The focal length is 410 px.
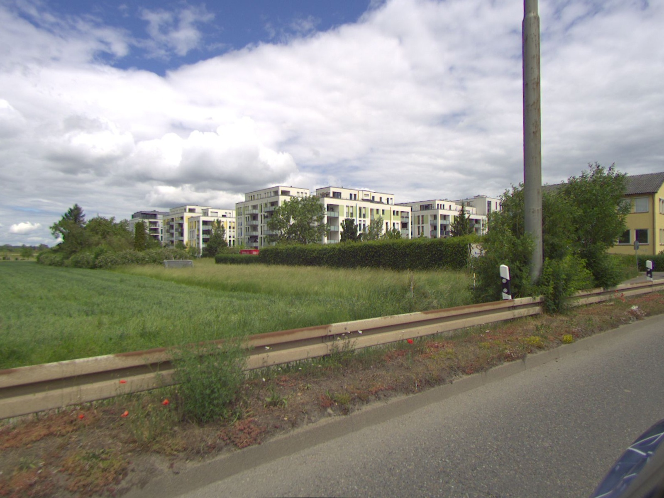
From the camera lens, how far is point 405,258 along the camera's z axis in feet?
141

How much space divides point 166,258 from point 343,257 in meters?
26.9

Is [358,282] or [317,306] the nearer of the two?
[317,306]

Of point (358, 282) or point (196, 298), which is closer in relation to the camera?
point (196, 298)

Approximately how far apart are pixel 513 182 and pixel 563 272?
2.07m

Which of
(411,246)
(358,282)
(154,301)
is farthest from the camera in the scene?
(411,246)

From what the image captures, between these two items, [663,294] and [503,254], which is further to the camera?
[663,294]

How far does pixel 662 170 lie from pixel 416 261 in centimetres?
3299

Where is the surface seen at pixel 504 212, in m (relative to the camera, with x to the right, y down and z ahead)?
(3.69, -0.76, 9.06)

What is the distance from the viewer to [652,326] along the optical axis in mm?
8358

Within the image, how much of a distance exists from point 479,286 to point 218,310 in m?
10.1

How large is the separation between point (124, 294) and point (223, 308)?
938 cm

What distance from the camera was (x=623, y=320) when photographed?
8.11 meters

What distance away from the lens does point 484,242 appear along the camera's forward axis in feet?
25.7

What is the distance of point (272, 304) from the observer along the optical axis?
1617cm

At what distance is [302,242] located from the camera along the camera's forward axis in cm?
6398

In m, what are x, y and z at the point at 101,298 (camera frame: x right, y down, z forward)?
(-11.11, 2.30, 19.33)

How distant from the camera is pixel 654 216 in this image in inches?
1797

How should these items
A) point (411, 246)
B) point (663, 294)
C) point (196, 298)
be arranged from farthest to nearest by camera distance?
point (411, 246)
point (196, 298)
point (663, 294)

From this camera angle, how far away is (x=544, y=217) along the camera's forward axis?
27.4 feet

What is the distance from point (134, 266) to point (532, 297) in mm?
57192

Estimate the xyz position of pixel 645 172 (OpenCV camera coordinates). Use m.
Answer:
(37.70, -8.88, 51.70)

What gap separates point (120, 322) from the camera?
40.5 feet
